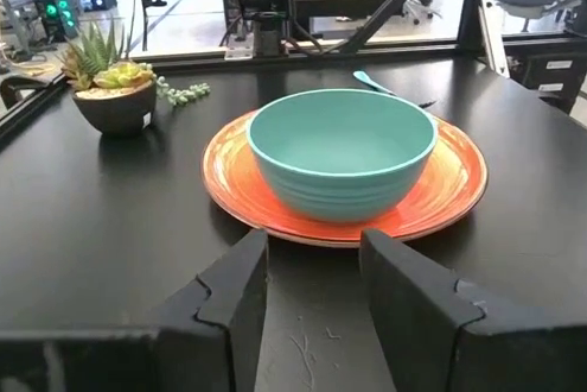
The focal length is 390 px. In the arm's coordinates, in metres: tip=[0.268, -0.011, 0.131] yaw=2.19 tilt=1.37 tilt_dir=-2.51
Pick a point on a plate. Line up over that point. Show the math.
Plate: pixel (457, 178)
Spot straight below the gripper: below the picture
Offset right in the picture: about 0.138 m
Offset up in the picture: about 0.206 m
Picture right, in the arm's axes = (cos(yaw), sin(yaw)) = (cos(2.19), sin(2.19)) = (-0.580, 0.814)
Picture up, in the arm's axes = (-sin(yaw), cos(yaw)) = (-0.814, -0.580)
Move = offset right * picture right + offset up * picture up = 0.138 * (-0.580, 0.814) + 0.206 * (-0.814, -0.580) = (-0.248, -0.007) m
Goal = tip + move = (0.268, -0.011) + (-0.248, -0.007) = (0.020, -0.018) m
Distance to move = sqrt((-0.248)^2 + (-0.007)^2) = 0.248 m
Lined up already (within 0.02 m)? 0.248 >= 0.02, so no
